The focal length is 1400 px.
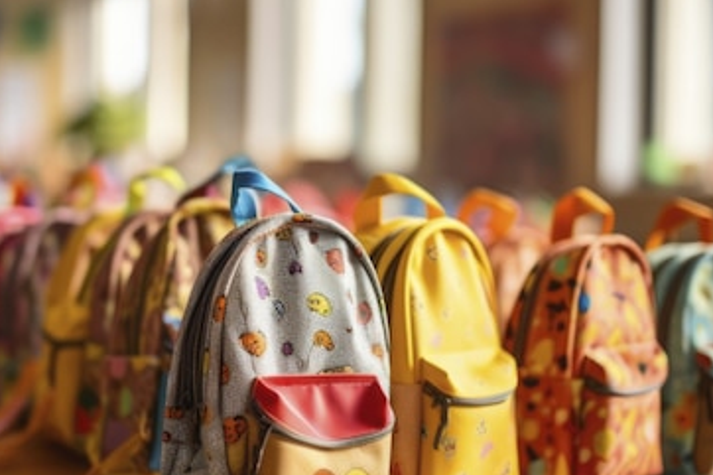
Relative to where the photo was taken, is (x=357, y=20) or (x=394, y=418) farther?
(x=357, y=20)

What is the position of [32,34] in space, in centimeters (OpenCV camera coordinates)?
(-210, -132, 904)

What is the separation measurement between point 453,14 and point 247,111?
265 cm

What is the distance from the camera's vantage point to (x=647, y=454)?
1.61 m

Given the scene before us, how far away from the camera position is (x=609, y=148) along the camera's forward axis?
5.22m

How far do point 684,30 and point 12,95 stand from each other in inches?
208

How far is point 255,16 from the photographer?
8.51 meters

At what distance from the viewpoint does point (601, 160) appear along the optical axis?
5.22 m

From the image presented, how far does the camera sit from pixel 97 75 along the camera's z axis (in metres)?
9.85

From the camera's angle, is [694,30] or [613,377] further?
[694,30]

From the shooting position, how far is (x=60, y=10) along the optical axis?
9165 millimetres

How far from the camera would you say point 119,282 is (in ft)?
5.68

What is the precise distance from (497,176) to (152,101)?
15.0 feet

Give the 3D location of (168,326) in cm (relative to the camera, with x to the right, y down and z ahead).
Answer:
(-21, 10, 155)

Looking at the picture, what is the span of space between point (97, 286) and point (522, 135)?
13.3 feet

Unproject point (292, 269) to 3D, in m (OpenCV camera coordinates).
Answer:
(-0.06, 0.03, 1.32)

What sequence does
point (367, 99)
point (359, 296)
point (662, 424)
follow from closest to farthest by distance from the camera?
point (359, 296) < point (662, 424) < point (367, 99)

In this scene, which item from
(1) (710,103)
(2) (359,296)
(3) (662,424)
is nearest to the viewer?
(2) (359,296)

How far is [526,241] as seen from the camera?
74.3 inches

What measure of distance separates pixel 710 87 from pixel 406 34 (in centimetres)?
233

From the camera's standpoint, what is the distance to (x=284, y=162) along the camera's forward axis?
7485 millimetres

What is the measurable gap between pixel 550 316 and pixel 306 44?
701 centimetres

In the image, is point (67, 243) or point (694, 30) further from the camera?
point (694, 30)
